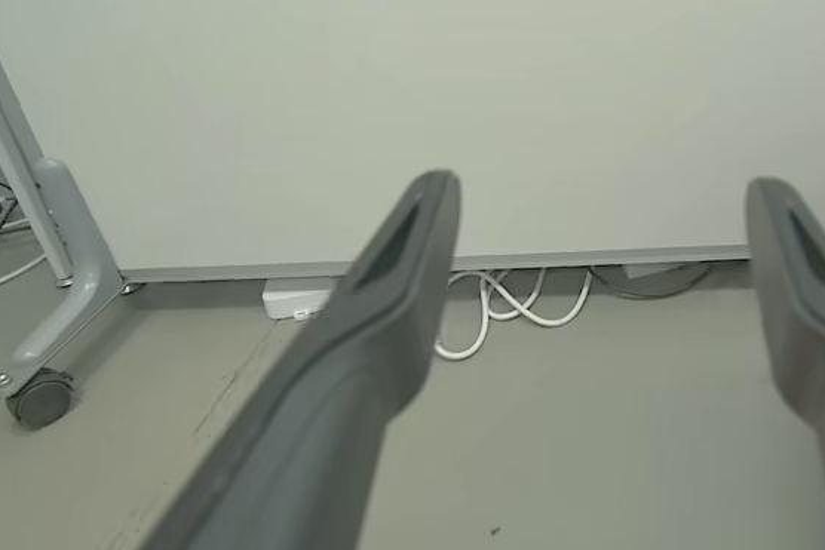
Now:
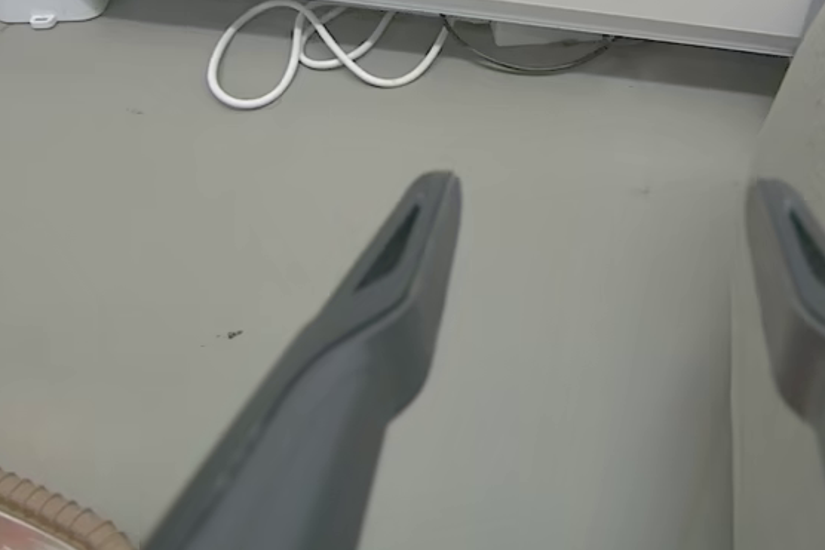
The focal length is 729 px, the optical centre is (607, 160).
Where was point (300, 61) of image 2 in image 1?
[490, 316]
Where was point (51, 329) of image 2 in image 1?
[364, 541]
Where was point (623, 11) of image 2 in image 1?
[721, 241]
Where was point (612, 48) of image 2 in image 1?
[716, 267]
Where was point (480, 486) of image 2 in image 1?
out of view
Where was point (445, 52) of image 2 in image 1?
[592, 291]
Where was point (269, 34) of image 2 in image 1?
[464, 298]
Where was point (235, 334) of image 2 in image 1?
[491, 528]
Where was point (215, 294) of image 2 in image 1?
[470, 501]
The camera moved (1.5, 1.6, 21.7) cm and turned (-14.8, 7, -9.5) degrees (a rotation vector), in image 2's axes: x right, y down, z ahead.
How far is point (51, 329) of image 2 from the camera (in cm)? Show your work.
In image 1: (364, 541)
Lens distortion: too large to triangulate
Estimated depth ≈ 44.8 cm
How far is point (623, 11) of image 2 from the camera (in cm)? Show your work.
In image 1: (721, 241)
Lens distortion: small
Corrected for the turn = (721, 241) rotated by (14.8, -7, 9.5) degrees = (632, 63)
Disparity in y = 63 − 11 = 52 px
Pixels from centre = 63 − 160 = -97 px
Depth = (focal length × move down − pixels from centre × move ahead) ÷ disparity = (729 × 1.6 − (-97) × 21.7) ÷ 52 = (1166.4 − (-2104.9)) ÷ 52 = 3271.3 ÷ 52 = 62.9 cm
